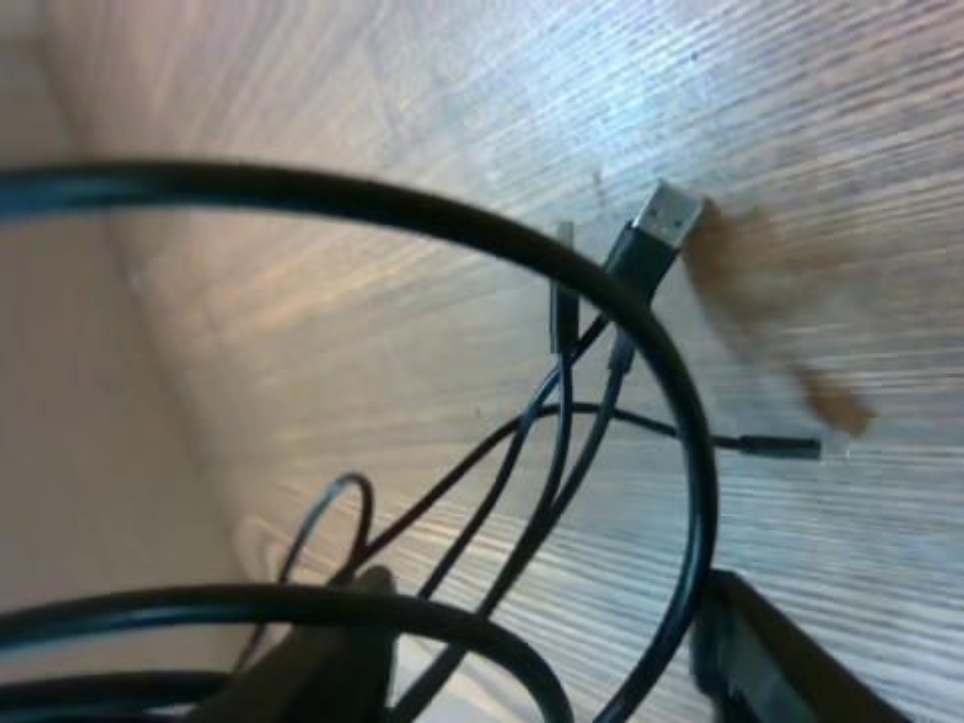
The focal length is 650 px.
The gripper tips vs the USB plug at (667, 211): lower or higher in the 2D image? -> Lower.
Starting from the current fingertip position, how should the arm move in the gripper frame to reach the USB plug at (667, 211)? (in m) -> 0.032 m right, 0.033 m up and 0.113 m forward.
